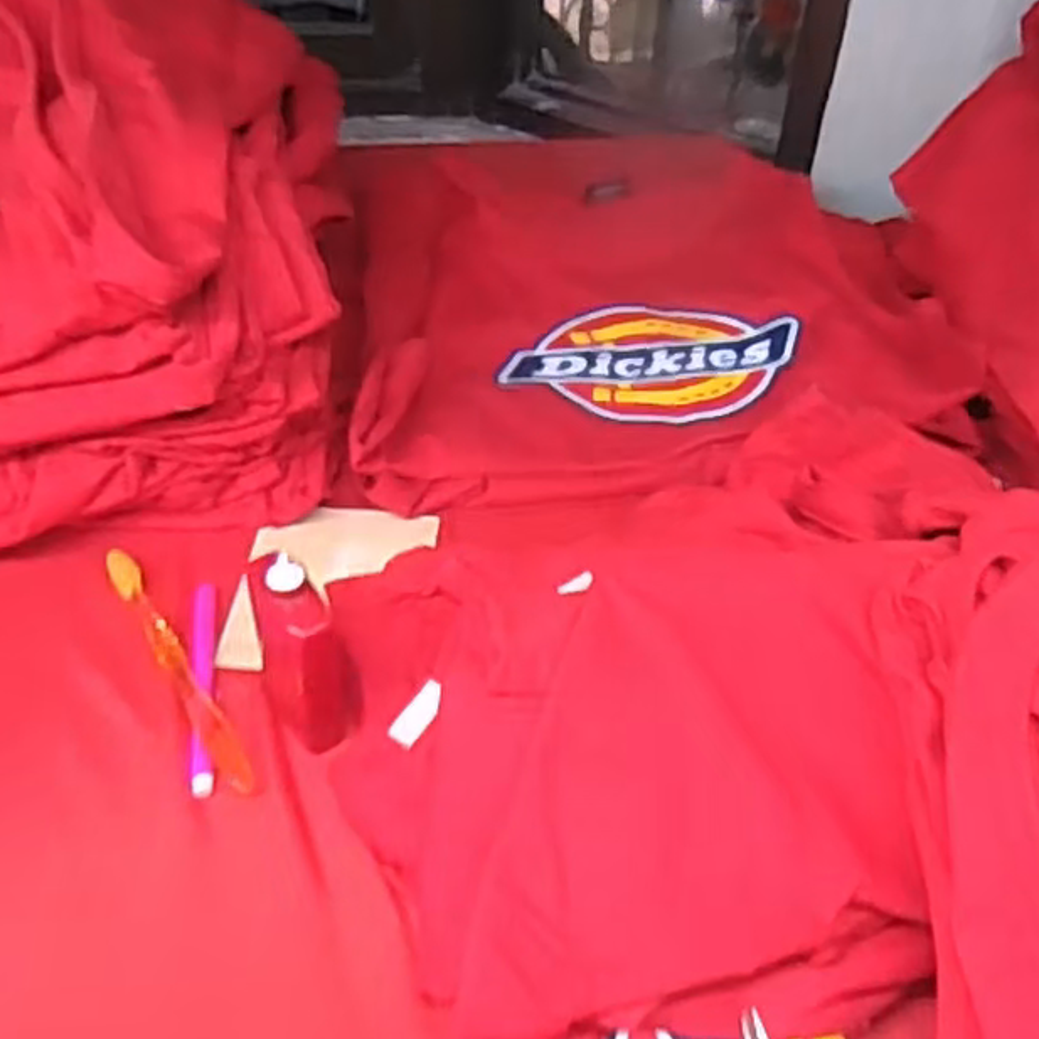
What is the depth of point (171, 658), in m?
0.579
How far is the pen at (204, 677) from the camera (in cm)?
58.1
